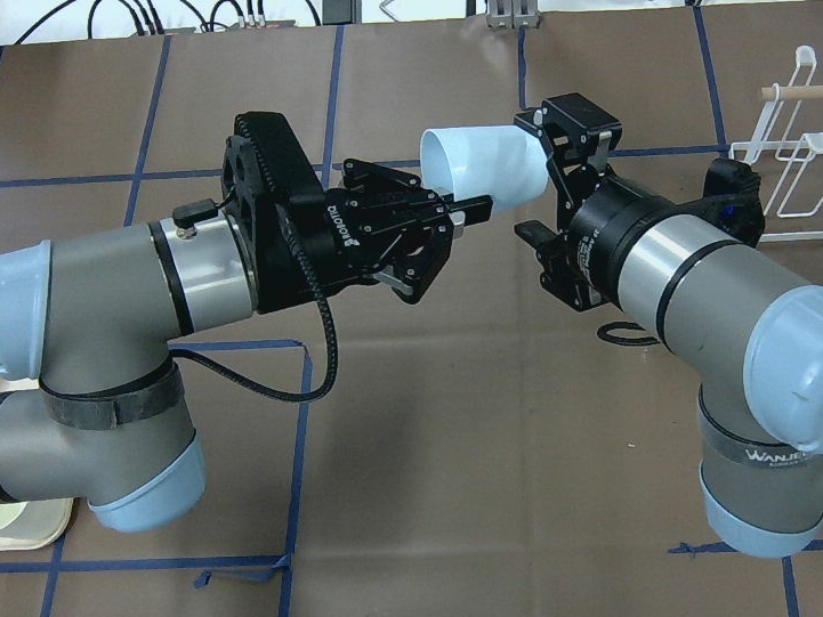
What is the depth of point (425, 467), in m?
0.829
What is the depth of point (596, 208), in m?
0.509
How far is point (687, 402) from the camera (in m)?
0.840
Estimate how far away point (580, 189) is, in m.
0.544
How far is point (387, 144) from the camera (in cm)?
99.8
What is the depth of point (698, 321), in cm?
43.0
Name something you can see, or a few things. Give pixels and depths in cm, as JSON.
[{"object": "black power adapter", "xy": [341, 7], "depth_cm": 118.9}, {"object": "aluminium frame post", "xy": [511, 5], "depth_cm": 103.7}]
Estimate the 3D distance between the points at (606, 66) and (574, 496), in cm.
56.8
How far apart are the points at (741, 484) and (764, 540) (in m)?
0.050
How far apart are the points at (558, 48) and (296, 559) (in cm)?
71.3
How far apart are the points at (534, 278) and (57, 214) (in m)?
0.600
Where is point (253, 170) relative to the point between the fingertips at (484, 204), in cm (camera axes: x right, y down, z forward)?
-13.0, 0.5, -14.0
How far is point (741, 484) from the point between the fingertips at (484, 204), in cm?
27.9
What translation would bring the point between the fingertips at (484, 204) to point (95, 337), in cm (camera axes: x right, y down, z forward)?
-22.4, 10.2, -13.5
